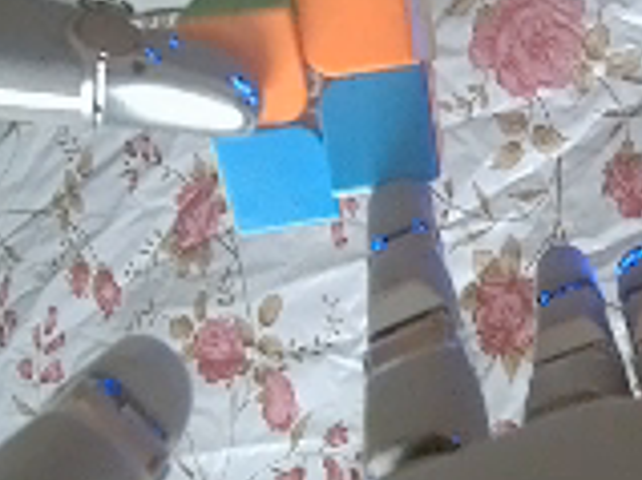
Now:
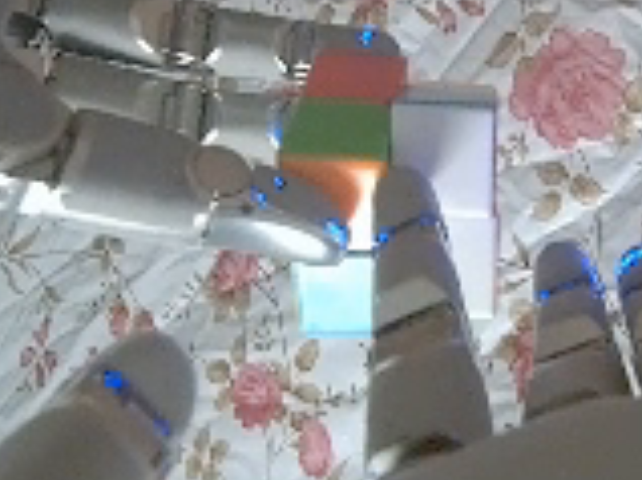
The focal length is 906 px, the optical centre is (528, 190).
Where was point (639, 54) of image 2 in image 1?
[599, 2]
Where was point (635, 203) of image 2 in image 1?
[596, 151]
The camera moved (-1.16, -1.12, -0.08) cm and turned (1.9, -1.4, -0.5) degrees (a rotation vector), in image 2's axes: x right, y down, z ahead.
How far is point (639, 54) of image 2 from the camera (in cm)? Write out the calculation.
Same point in image 1: (599, 2)
Lens distortion: small, but non-square pixels can throw off triangulation
Depth ~ 61.2 cm
